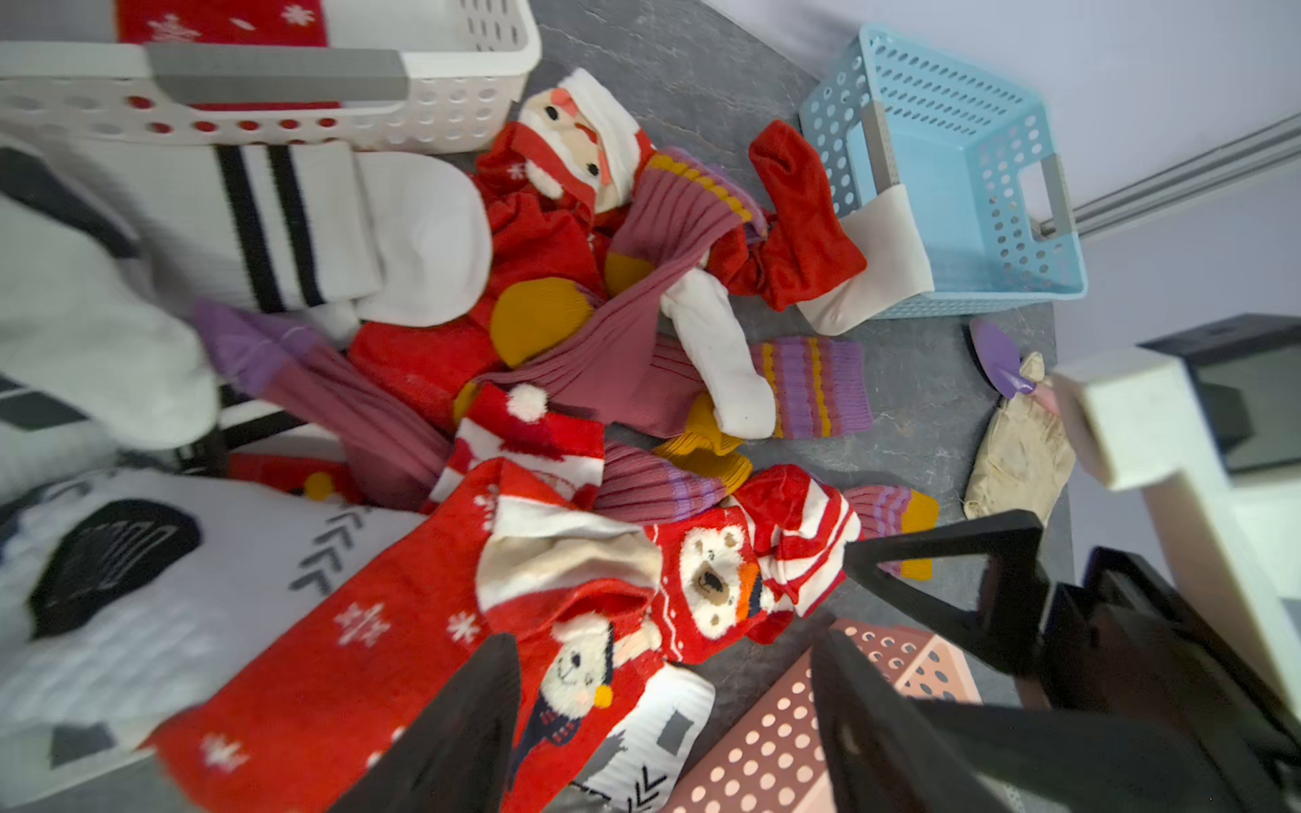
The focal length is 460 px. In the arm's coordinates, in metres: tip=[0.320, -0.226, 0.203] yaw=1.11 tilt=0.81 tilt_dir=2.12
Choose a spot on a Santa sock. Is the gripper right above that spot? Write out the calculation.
Santa sock: pixel (508, 427)
Spot straight below the gripper: (530, 580)
Offset right in the picture ≈ -0.004 m
Offset up in the picture ≈ 0.064 m
Picture right, in the arm's axes = (cos(yaw), sin(yaw)) = (cos(1.11), sin(1.11)) = (0.445, 0.896)
Picture up, in the arm's axes = (-sin(yaw), cos(yaw)) = (-0.896, 0.445)
Move = offset right · picture right + offset up · picture up = -0.004 · (0.445, 0.896) + 0.064 · (-0.896, 0.445) = (-0.059, 0.025) m
Target = tip + move = (0.320, -0.226) + (-0.059, 0.025) = (0.261, -0.201) m
Length of the move = √((-0.059)² + 0.025²) = 0.064 m
Lined up (within 0.02 m)? 0.064 ≥ 0.02, so no
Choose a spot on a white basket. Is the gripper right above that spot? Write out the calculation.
White basket: pixel (431, 99)
Spot straight below the gripper: (530, 580)
Offset right in the picture ≈ -0.052 m
Offset up in the picture ≈ 0.203 m
Picture right, in the arm's axes = (cos(yaw), sin(yaw)) = (cos(1.11), sin(1.11)) = (0.445, 0.896)
Picture up, in the arm's axes = (-sin(yaw), cos(yaw)) = (-0.896, 0.445)
Move = offset right · picture right + offset up · picture up = -0.052 · (0.445, 0.896) + 0.203 · (-0.896, 0.445) = (-0.205, 0.044) m
Target = tip + move = (0.320, -0.226) + (-0.205, 0.044) = (0.115, -0.182) m
Length of the move = √((-0.205)² + 0.044²) = 0.210 m
Lined up (within 0.02 m)? 0.210 ≥ 0.02, so no
